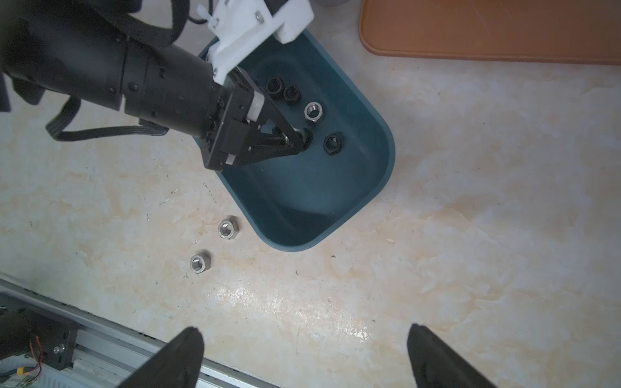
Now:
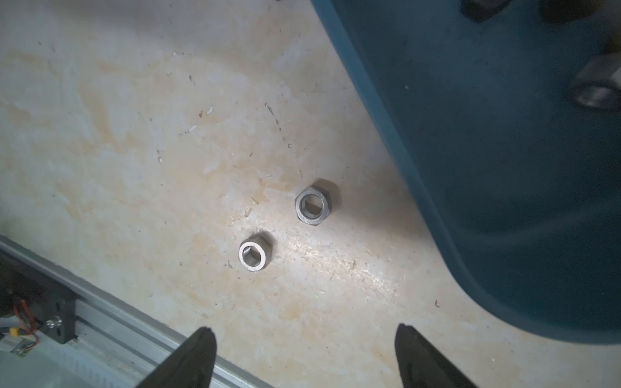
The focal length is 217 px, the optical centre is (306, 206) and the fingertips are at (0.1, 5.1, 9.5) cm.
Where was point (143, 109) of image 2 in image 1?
[140, 194]
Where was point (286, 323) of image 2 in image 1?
[221, 308]
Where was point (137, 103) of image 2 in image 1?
[137, 191]
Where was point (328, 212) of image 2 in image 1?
[235, 231]
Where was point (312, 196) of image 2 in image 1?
[226, 225]
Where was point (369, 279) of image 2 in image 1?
[262, 266]
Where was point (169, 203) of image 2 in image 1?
[152, 244]
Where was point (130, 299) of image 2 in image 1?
[119, 318]
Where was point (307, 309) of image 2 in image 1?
[232, 295]
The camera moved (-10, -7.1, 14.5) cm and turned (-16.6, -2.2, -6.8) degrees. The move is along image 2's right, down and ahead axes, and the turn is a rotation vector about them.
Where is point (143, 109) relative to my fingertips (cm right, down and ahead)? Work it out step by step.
Match in image 1: (140, 194)
Lens distortion: small
Without the rotation = (140, 194) rotated by (16.6, 2.2, 6.8) degrees = (148, 109)
Disparity in x = 148 - 143 = 5 px, too small to triangulate
Depth by eye: about 18.7 cm
Right of the camera: about -14.0 cm
Down from the camera: about -7.8 cm
Offset = (right, down, depth) - fingertips = (-14.0, -7.8, 18.7) - (0.1, 5.1, 9.5) = (-14.1, -12.9, 9.2) cm
Is that point where the fingertips would close? no
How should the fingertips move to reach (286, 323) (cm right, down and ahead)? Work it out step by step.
Match in image 1: (221, 308)
Lens distortion: small
Without the rotation = (221, 308) rotated by (16.6, 2.2, 6.8) degrees = (230, 229)
Disparity in y = 229 - 323 = -94 px
Pixels from centre = 229 - 206 = 23 px
Depth = (focal length * move down - pixels from centre * move ahead) / disparity = (217 * (-7.1) - 23 * 14.5) / (-94) = (-1540.7 - 333.5) / (-94) = -1874.2 / (-94) = 19.9 cm
Right of the camera: about -1.8 cm
Down from the camera: about 10.0 cm
Offset = (right, down, depth) - fingertips = (-1.8, 10.0, 19.9) - (0.1, 5.1, 9.5) = (-1.9, 4.9, 10.4) cm
Is that point where the fingertips would close? no
